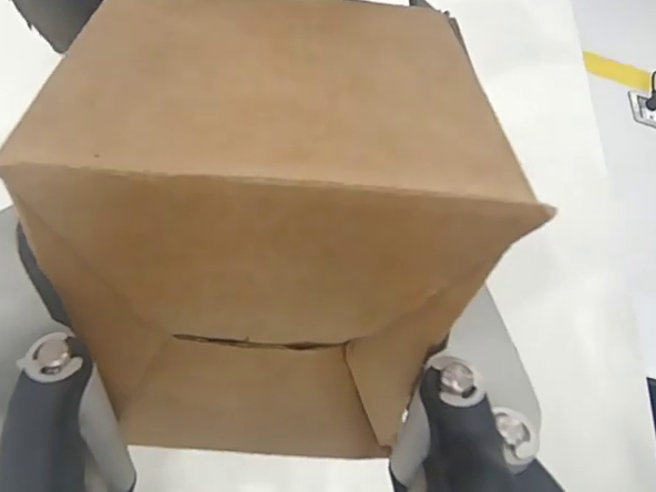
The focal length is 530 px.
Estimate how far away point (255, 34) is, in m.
0.103
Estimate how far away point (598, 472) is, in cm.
28.0
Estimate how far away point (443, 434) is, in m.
0.084
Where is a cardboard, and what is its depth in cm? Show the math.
Location: (262, 201)
Endpoints: (13, 199), (509, 246)
Span in pixels = √((509 - 13)² + (246 - 199)²) = 498 px
Actual span ≈ 7.6 cm
Distance = focal length × actual span / span in pixels = 530 × 7.6 / 498 = 8.1 cm
